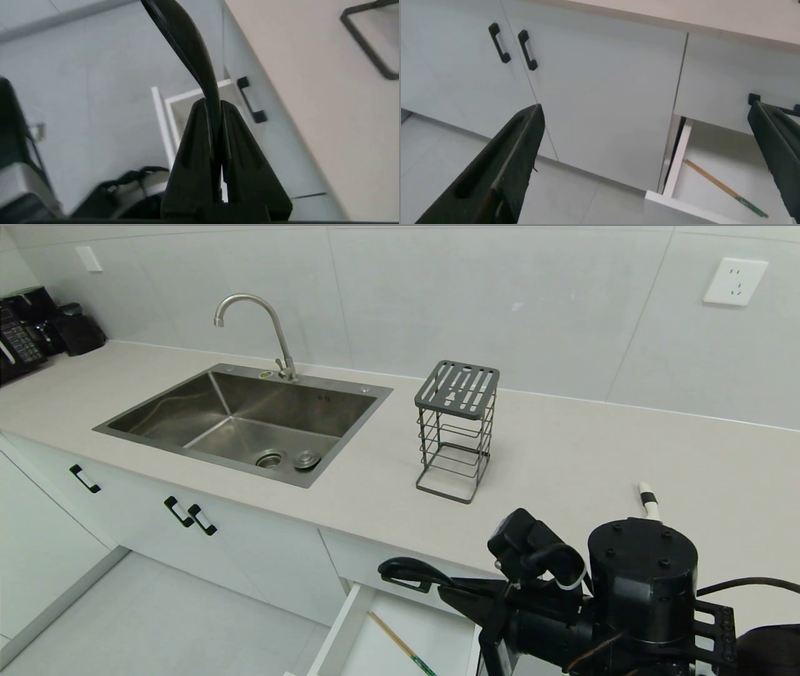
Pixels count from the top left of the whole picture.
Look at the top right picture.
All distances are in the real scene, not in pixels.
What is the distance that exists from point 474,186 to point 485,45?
26.26 inches

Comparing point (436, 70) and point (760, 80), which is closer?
point (760, 80)

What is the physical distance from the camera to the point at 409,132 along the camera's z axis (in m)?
1.258

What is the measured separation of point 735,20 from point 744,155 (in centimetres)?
43.9

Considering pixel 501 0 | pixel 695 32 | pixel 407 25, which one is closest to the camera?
pixel 695 32

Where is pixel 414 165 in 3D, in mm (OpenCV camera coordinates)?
(-732, 215, 1159)

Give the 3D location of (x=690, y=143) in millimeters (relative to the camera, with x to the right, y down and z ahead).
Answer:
(252, 86, 752)

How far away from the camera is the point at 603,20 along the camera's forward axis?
0.492 meters

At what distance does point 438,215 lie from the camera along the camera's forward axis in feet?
0.248

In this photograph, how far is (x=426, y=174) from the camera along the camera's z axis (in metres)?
1.128

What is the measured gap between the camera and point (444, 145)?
1.208 meters

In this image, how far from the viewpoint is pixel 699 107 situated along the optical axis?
0.547 meters

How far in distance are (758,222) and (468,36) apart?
0.803 metres

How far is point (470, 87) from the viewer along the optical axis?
2.810 feet

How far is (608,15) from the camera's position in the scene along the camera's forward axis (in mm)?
465

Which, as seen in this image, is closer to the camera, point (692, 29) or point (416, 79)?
point (692, 29)

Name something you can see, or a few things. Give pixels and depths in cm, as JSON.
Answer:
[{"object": "drawer", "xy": [675, 160], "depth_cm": 61.8}]

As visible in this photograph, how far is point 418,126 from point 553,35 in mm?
1010
